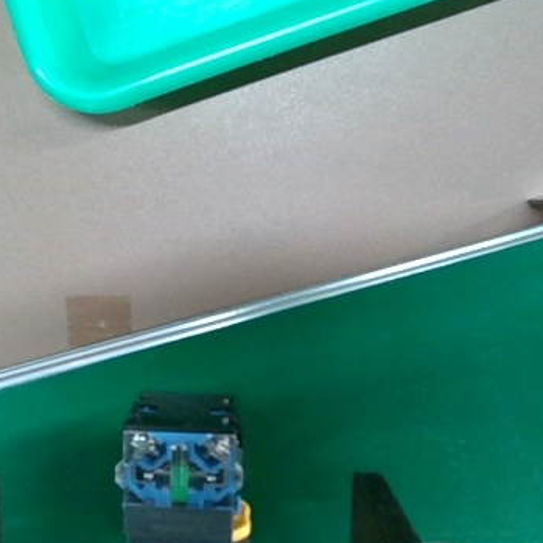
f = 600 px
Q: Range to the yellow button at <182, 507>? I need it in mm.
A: 149 mm
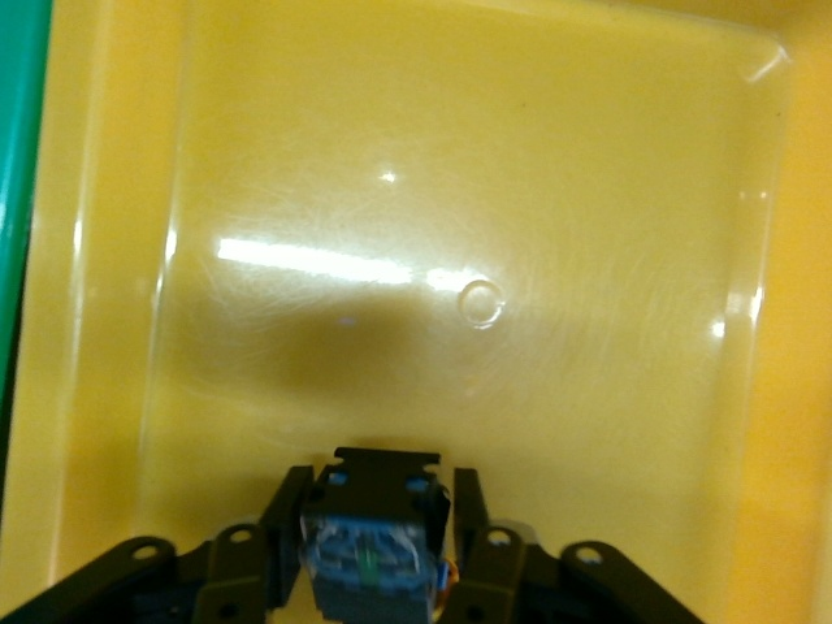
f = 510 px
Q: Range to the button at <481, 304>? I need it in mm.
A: 178 mm
